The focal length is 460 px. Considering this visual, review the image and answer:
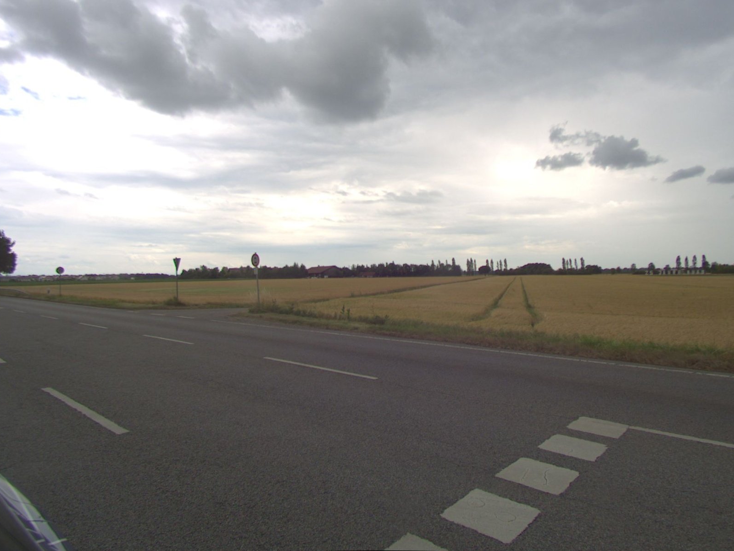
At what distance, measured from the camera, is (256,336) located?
41.4ft

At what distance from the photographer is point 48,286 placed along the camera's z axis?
40.6m

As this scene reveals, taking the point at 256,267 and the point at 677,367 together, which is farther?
the point at 256,267

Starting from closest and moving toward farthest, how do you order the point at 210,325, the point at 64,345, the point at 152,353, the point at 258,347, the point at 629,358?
the point at 629,358 → the point at 152,353 → the point at 258,347 → the point at 64,345 → the point at 210,325

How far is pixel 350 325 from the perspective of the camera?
15557 millimetres

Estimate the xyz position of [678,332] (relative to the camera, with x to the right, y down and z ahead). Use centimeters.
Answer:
(915, 163, 1311)

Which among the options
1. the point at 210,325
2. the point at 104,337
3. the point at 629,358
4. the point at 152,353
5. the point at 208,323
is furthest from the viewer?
the point at 208,323

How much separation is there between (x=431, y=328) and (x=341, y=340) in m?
3.18

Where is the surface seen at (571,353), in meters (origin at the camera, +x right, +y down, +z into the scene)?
(4.20, 1.55, 9.23)

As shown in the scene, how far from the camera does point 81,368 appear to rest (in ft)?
26.3

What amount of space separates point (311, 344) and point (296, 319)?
7.36 m

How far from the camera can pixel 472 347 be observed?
1019 cm

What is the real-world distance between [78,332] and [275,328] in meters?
5.83

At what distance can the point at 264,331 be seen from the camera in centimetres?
1420

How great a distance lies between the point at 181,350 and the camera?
10099 mm

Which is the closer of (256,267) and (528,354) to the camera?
(528,354)

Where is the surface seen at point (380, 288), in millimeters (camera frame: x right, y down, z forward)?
(2178, 1936, 71285)

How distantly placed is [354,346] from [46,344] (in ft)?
24.6

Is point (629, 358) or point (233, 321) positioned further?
point (233, 321)

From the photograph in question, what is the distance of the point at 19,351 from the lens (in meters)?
10.1

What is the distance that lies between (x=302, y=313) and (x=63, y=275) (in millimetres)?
31534

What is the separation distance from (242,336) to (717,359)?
10.8 meters

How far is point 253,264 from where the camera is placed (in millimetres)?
21172
